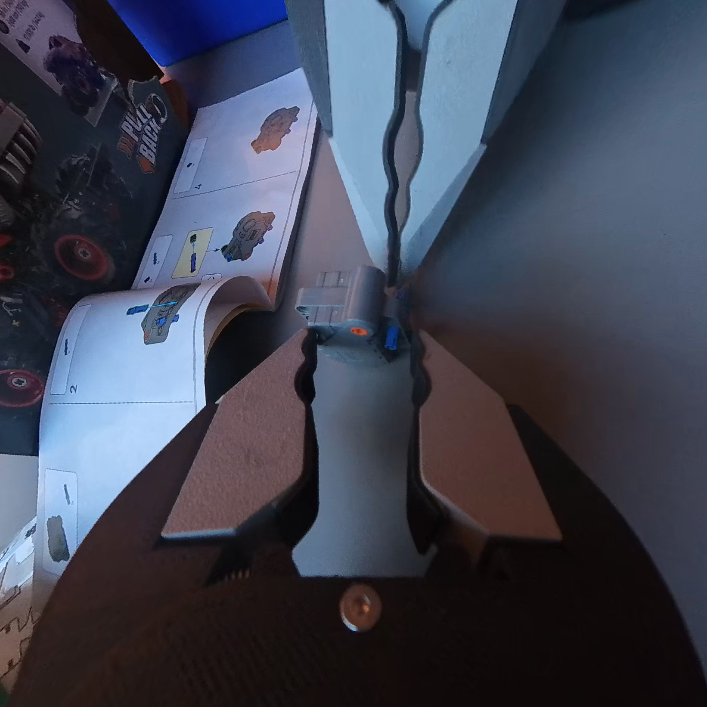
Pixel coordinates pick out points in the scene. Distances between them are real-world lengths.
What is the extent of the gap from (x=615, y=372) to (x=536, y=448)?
77 mm

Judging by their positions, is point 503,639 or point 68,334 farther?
point 68,334

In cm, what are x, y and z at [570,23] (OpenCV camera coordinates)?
(12.0, -18.1, 19.3)

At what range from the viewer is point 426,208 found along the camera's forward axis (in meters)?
0.14

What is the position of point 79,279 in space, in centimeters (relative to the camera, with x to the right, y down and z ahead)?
(-16.9, -4.5, 22.3)

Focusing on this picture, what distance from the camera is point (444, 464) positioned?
0.245ft

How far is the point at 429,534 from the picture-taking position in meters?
0.07

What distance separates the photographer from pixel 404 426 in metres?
0.15

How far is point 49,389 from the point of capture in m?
0.20

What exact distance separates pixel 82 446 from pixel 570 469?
216 mm

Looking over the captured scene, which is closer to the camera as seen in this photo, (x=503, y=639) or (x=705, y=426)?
(x=503, y=639)

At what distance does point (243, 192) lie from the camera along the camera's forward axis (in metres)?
0.25

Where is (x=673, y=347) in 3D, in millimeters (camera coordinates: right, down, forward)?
(118, -2, 123)

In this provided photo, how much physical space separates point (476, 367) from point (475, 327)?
19 millimetres

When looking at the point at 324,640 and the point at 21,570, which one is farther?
the point at 21,570

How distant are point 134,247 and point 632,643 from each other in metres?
0.31

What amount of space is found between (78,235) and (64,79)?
0.09 meters

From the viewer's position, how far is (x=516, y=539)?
6.0cm

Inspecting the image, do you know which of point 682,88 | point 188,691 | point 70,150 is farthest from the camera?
point 70,150

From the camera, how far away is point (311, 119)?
244 mm

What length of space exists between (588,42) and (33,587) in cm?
41.9

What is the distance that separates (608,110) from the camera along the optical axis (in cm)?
16.6

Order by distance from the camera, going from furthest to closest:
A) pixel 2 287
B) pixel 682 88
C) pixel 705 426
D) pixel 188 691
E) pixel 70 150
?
pixel 70 150, pixel 2 287, pixel 682 88, pixel 705 426, pixel 188 691
